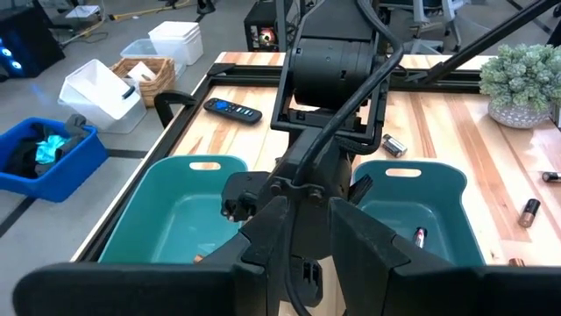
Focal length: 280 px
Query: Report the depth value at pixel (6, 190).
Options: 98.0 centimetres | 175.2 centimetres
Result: 175.2 centimetres
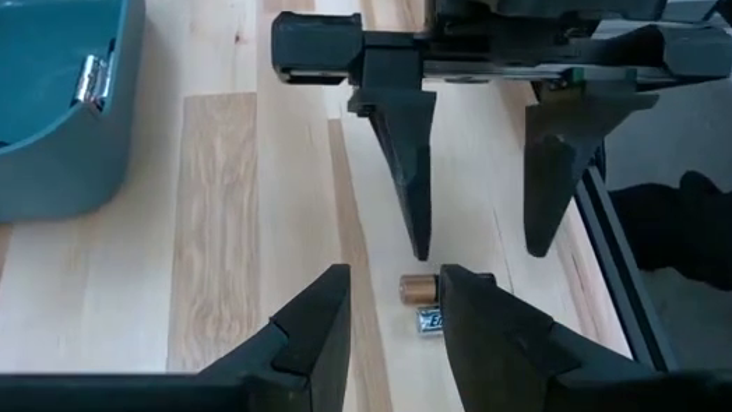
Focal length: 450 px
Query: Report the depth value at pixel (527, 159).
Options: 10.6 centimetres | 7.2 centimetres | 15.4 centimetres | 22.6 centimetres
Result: 22.6 centimetres
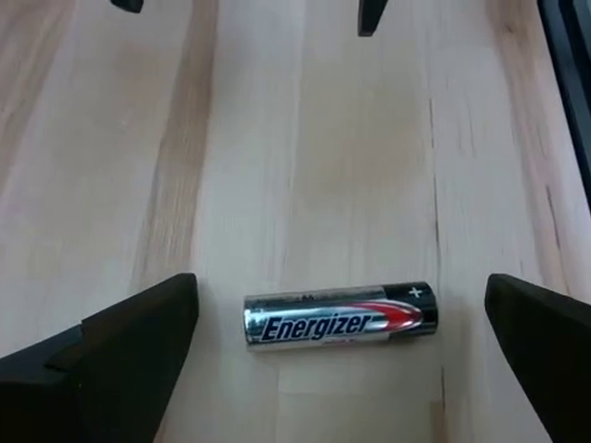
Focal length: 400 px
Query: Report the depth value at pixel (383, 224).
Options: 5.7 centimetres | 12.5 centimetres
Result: 12.5 centimetres
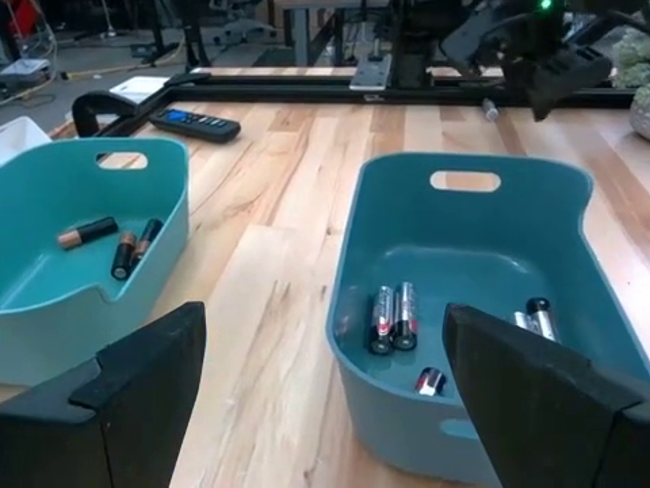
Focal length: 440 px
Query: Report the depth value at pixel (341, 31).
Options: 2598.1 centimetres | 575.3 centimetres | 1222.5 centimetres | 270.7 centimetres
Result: 270.7 centimetres
